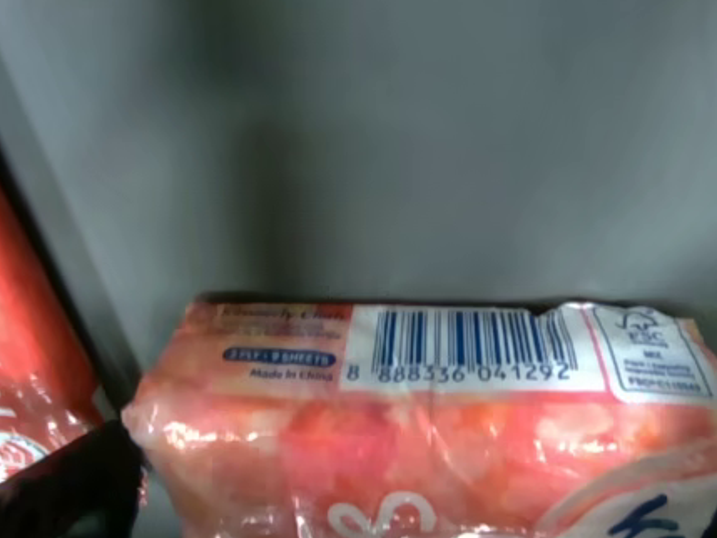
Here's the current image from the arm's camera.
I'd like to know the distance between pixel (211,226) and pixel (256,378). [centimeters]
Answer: 2.2cm.
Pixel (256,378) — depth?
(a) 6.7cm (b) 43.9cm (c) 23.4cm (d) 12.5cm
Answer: a
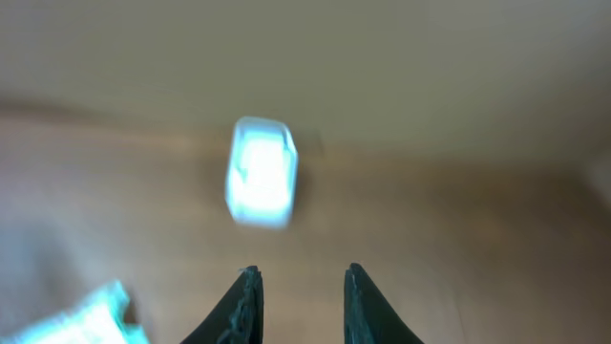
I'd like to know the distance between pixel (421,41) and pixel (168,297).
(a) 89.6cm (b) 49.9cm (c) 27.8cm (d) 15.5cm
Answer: b
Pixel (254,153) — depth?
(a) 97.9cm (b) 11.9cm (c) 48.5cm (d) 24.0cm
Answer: c
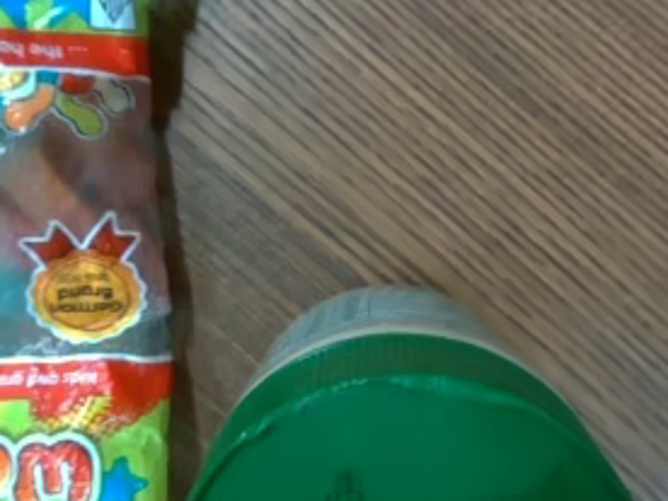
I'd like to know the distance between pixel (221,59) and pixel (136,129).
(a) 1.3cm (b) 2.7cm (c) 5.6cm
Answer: b
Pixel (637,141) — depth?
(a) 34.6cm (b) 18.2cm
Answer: b
